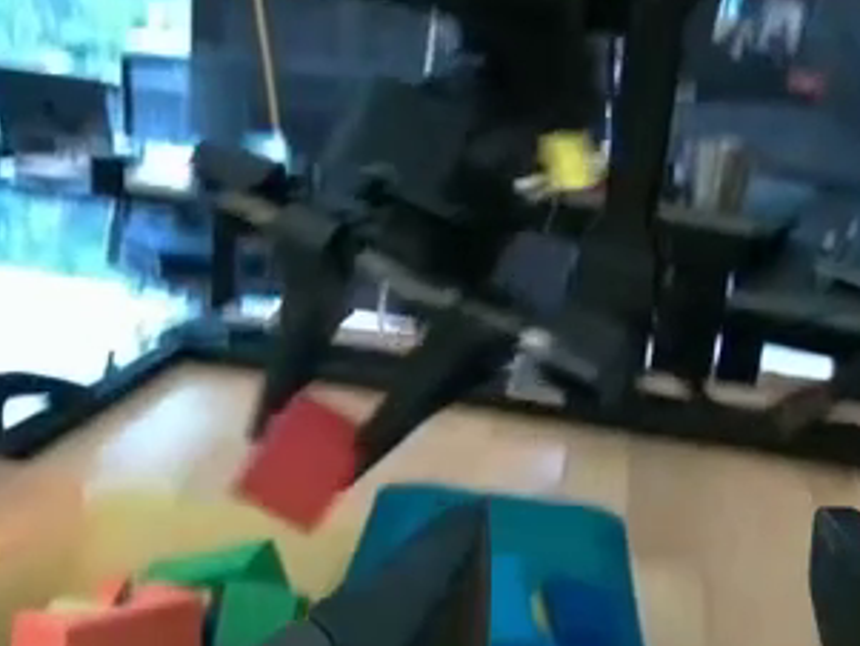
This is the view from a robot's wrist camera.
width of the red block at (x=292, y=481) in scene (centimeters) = 3.3
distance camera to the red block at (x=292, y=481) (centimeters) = 32.4
